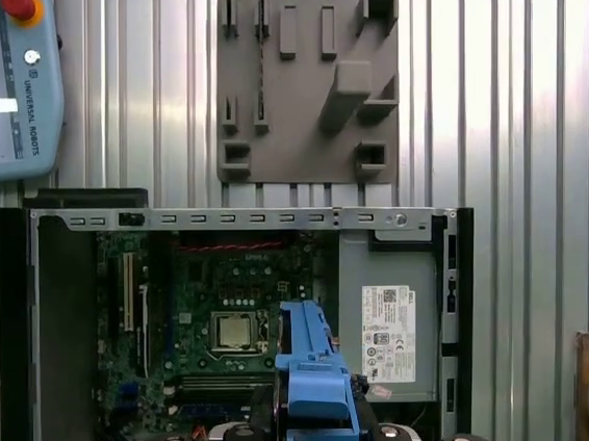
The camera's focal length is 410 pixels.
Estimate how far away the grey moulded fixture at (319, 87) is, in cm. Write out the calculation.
Physical size ~ 19.8 cm
Endpoints: (219, 87), (398, 87)
Apparent size = 398 - 219 = 179 px
Depth = focal length * physical size / apparent size = 410 * 19.8 / 179 = 45.4 cm
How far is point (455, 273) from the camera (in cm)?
31.7
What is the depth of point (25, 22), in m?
0.43
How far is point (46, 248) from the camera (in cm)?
32.7
